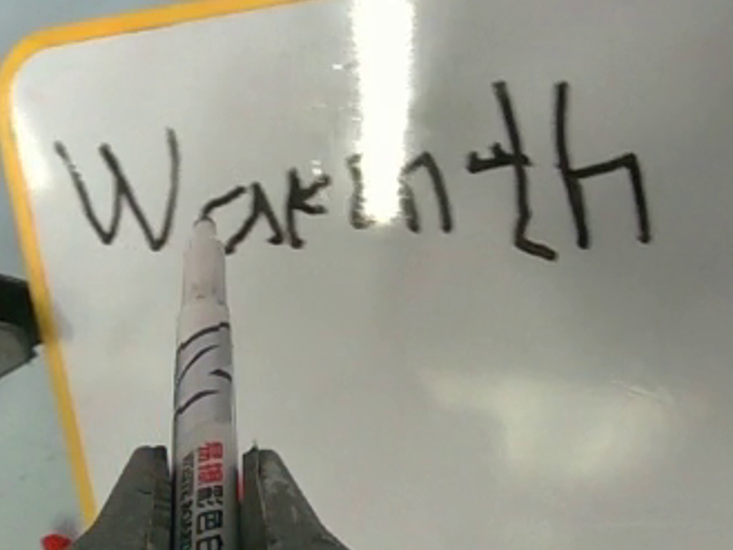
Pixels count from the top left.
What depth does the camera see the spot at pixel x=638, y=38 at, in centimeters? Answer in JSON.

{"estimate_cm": 26}

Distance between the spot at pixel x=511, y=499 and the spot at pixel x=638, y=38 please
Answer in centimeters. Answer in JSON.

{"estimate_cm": 14}

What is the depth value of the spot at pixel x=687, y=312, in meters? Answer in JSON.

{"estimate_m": 0.27}

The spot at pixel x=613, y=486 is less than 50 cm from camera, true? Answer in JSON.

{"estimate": true}

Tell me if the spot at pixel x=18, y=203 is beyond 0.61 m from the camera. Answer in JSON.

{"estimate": false}

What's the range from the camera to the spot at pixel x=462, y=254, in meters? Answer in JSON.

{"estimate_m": 0.28}

